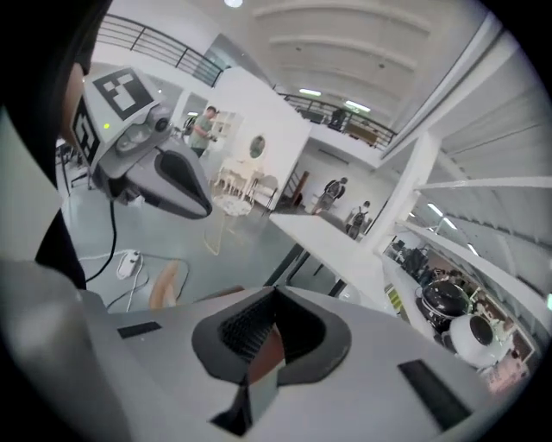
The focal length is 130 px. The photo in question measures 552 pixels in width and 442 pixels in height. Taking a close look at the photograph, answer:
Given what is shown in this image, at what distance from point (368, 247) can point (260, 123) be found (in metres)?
3.214

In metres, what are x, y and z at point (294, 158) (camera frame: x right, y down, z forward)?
(0.347, -1.313, 2.545)

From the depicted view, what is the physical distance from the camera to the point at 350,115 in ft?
9.714

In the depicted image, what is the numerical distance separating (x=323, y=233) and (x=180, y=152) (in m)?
0.841

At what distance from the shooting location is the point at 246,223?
209.0 cm

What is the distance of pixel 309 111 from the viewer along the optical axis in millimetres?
3547

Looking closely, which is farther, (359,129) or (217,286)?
(359,129)

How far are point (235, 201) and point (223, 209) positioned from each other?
24.9 cm

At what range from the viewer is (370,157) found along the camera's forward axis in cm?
292.4

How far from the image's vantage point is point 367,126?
2883 millimetres

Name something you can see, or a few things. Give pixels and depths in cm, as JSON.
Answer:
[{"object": "table", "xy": [336, 243], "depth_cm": 77.8}]

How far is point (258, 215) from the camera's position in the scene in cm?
258.5

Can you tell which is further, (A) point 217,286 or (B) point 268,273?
(B) point 268,273

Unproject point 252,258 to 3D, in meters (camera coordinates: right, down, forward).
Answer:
(-0.294, 0.428, 1.438)

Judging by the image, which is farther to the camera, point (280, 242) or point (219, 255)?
point (280, 242)

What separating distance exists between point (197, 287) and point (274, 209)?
2647 millimetres

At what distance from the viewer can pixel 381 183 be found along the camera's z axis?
362.3 centimetres

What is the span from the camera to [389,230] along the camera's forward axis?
1.223m
